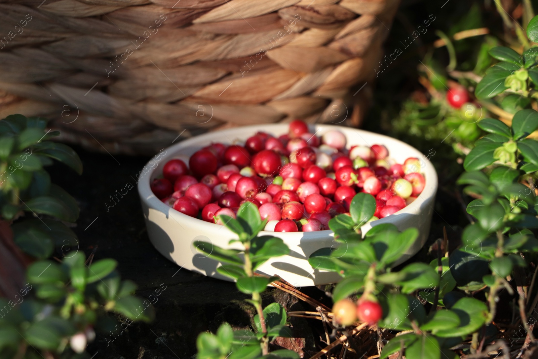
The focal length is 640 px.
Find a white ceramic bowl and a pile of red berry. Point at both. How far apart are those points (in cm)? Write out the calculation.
White ceramic bowl: pixel (300, 245), depth ≈ 22.4 cm
Pile of red berry: pixel (289, 180), depth ≈ 27.6 cm
Offset across the image ≈ 2.3 cm
Depth offset = 27.6 − 22.4 = 5.2 cm
Straight-line distance = √(offset across the image² + depth offset²) = √(2.3² + 5.2²) = 5.7 cm
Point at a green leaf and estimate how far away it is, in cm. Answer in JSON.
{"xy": [466, 317], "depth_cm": 19.4}
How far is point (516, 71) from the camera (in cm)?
22.4
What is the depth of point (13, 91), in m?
0.284
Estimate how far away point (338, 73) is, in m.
0.310
